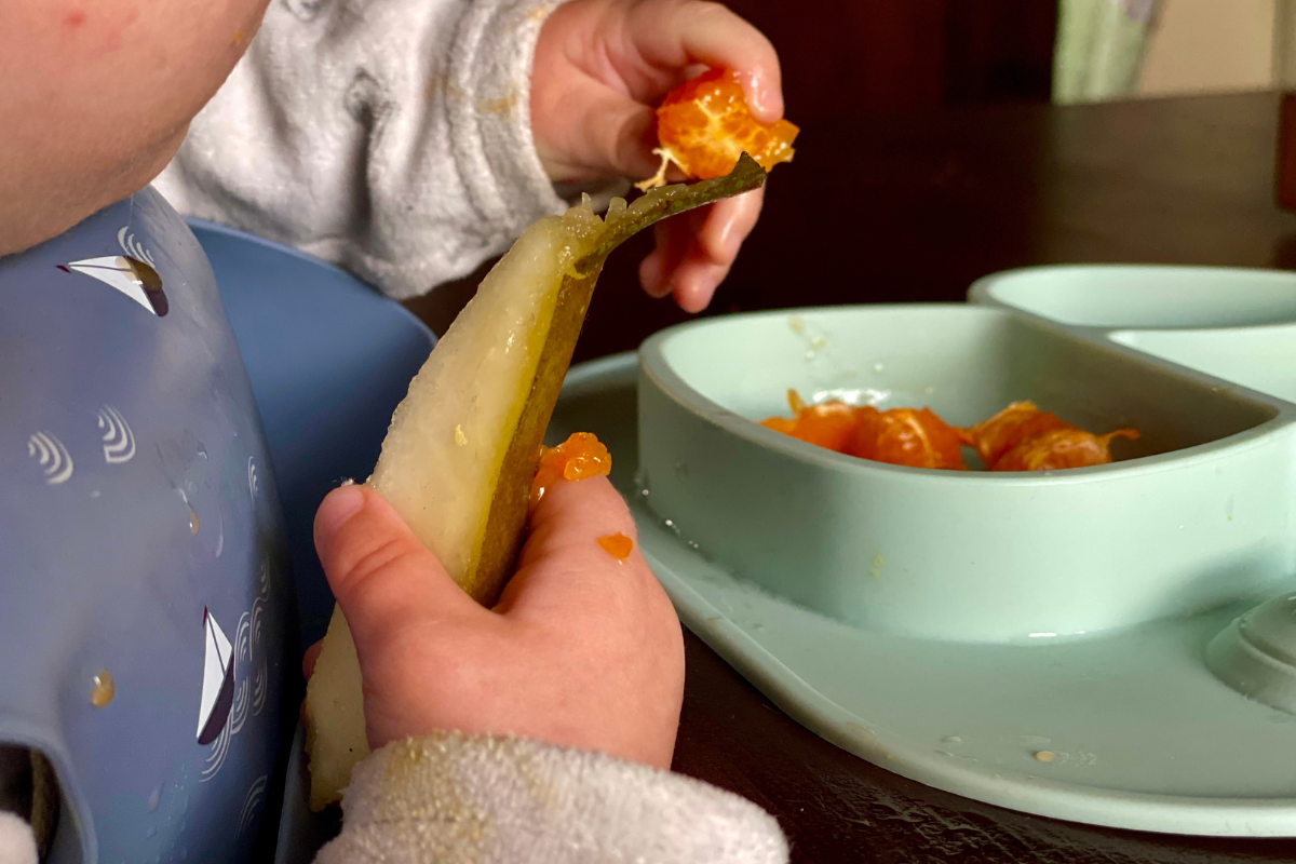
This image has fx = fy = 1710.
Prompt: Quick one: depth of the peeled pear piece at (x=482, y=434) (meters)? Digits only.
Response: 0.208

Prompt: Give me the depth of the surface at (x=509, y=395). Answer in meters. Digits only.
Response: 0.209

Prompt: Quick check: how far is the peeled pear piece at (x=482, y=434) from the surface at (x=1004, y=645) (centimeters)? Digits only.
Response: 9.1

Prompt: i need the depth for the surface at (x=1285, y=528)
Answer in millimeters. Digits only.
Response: 268

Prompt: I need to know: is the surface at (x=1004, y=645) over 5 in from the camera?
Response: Yes

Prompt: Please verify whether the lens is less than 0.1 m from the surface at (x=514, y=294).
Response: No

